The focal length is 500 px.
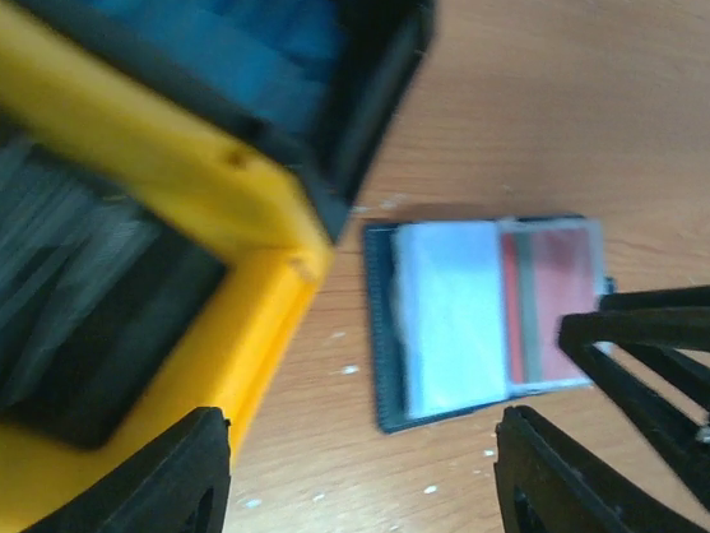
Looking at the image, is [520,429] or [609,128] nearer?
[520,429]

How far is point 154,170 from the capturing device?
0.526 feet

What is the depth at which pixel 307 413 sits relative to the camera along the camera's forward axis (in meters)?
0.23

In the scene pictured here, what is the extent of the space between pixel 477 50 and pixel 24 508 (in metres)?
0.29

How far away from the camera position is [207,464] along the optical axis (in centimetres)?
8.8

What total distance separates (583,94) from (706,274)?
176mm

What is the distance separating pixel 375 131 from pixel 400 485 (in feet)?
0.57

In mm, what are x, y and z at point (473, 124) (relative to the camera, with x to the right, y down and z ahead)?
(68, -82, 284)

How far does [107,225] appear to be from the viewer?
18.6cm

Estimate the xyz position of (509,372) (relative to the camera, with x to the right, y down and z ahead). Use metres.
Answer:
(0.085, 0.059, 0.277)

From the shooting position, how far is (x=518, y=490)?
0.09m

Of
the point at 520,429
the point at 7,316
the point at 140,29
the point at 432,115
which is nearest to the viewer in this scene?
the point at 520,429

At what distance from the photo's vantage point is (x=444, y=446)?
266mm

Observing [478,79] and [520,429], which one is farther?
[478,79]

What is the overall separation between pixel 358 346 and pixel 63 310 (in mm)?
129

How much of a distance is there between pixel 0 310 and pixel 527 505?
174 millimetres

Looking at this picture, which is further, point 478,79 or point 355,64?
point 478,79

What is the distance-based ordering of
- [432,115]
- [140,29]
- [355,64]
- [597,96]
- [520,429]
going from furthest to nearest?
[597,96], [432,115], [355,64], [140,29], [520,429]

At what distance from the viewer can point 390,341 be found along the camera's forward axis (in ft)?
0.81

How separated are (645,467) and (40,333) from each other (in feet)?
1.21

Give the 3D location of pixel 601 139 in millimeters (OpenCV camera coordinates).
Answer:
(166, -85, 332)

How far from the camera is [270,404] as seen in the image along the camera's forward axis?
226 mm

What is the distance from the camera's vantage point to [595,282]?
11.29 inches
